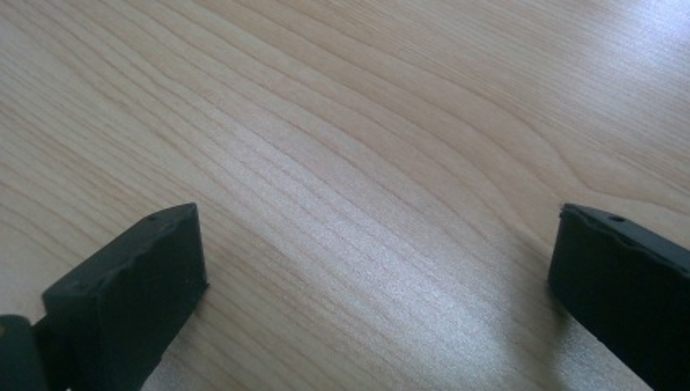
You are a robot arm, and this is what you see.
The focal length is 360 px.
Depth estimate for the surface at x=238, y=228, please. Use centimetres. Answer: 10.4 centimetres
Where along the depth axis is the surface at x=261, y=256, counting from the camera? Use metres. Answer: 0.100 metres
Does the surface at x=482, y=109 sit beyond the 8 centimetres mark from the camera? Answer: Yes
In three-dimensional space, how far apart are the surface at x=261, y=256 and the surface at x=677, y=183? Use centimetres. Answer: 12.9 centimetres
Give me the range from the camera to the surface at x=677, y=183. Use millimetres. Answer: 109 millimetres
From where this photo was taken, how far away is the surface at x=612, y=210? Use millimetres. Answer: 106 millimetres
